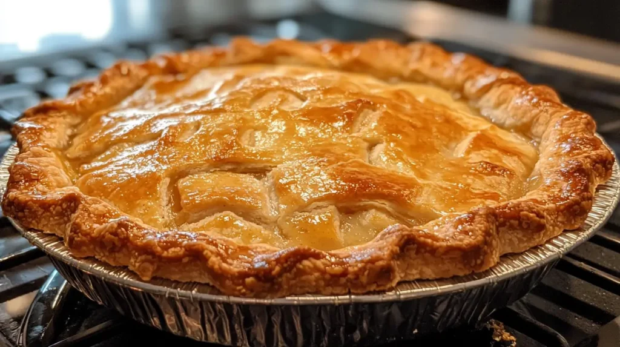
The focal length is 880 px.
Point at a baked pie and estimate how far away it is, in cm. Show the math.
Location: (306, 164)
Endpoints: (11, 168), (610, 164)
Size in the image = sqrt((610 - 11)^2 + (168 - 164)^2) = 599 px
Actual size: about 23.5 cm
Distance from the camera = focal length * actual size / size in the image = 880 * 23.5 / 599 = 34.5 cm
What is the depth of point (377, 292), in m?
0.29
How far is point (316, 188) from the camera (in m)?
0.33
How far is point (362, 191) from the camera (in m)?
0.33
